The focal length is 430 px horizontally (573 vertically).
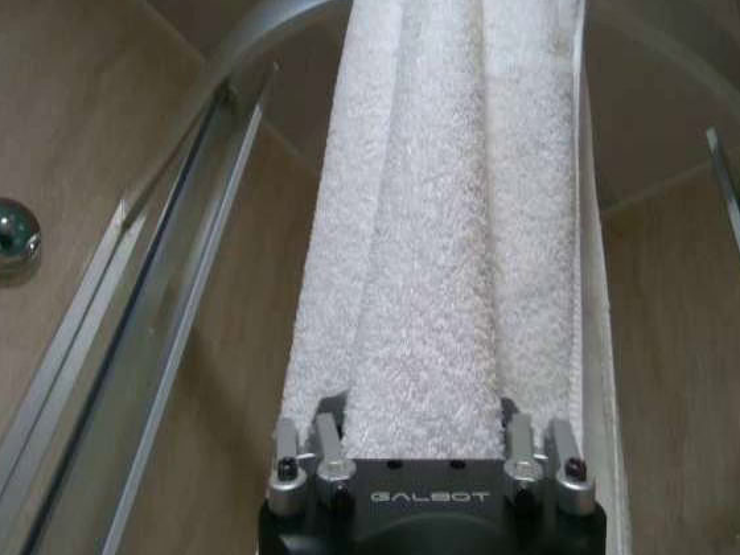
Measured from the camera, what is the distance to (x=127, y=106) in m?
0.862

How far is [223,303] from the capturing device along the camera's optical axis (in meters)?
0.905

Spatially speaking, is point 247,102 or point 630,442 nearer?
point 247,102

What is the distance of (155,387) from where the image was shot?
1.204ft

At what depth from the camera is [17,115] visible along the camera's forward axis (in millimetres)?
737

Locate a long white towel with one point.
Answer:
(448, 210)

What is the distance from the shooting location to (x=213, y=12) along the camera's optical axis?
2.973 feet

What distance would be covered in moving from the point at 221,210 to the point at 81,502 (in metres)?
0.221

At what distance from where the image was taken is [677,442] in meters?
0.763

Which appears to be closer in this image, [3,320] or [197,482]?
[3,320]

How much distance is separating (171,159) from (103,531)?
449 mm

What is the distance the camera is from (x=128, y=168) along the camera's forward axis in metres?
0.838

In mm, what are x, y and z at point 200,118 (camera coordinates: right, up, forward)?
(-224, 159, 578)

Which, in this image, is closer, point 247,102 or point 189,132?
point 247,102

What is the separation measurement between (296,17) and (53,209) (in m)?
0.540

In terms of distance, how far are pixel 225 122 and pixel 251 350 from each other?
469 mm

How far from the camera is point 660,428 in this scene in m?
0.790

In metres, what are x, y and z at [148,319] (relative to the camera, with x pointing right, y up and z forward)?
(-0.202, -0.028, 0.403)
